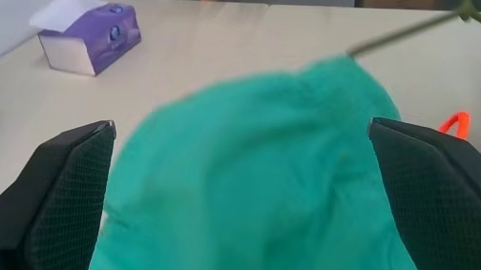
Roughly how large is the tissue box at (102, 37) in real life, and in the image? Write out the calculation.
Actual size ≈ 15.0 cm
Opposite edges: (48, 61), (136, 23)
Apparent size = √((136 - 48)² + (61 - 23)²) = 96 px
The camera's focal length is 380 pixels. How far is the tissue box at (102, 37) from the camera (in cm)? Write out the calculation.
Distance from the camera = focal length × actual size / apparent size = 380 × 15.0 / 96 = 59.4 cm
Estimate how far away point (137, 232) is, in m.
0.254
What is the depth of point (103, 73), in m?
0.544
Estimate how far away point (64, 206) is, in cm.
7.1
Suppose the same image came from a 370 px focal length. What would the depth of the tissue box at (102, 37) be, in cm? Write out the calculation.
Distance from the camera = focal length × actual size / apparent size = 370 × 15.0 / 96 = 57.8 cm
